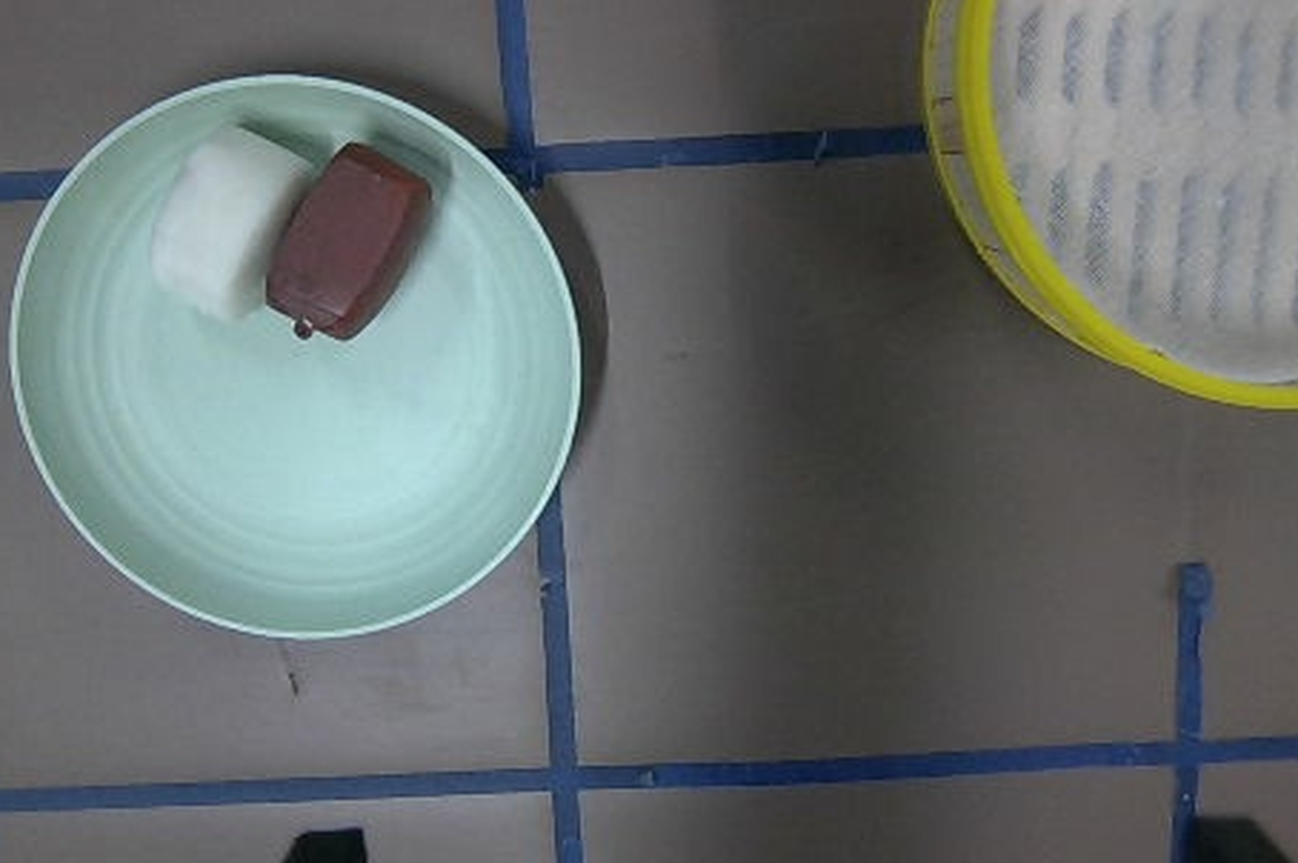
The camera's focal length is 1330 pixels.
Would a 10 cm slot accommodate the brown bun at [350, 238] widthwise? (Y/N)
Y

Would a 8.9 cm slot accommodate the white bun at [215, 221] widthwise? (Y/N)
Y

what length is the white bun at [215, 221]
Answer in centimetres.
6.2 cm

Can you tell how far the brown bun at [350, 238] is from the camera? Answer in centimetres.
44.2 cm

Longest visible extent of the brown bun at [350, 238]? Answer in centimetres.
6.7 cm

